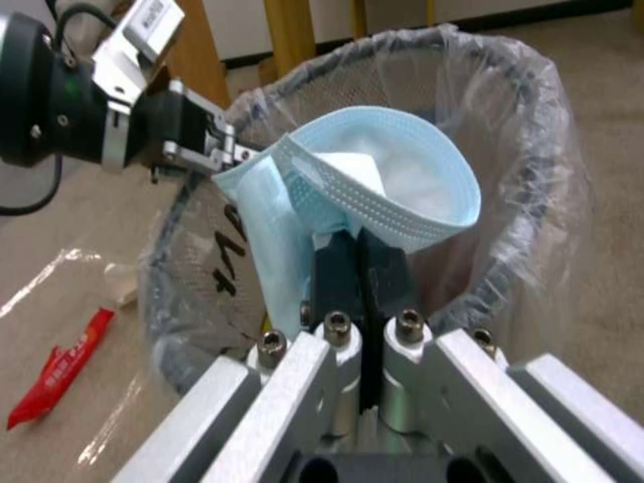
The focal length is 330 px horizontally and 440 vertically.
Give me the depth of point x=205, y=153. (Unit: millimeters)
Around 234 millimeters.
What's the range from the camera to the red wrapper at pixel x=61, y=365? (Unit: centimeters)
I'd say 68.9 centimeters.
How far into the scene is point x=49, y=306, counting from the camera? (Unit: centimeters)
The camera is 89.2 centimeters from point x=49, y=306.
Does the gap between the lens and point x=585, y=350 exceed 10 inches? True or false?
True
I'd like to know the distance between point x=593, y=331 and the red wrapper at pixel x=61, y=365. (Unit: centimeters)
Looks like 100.1 centimeters.
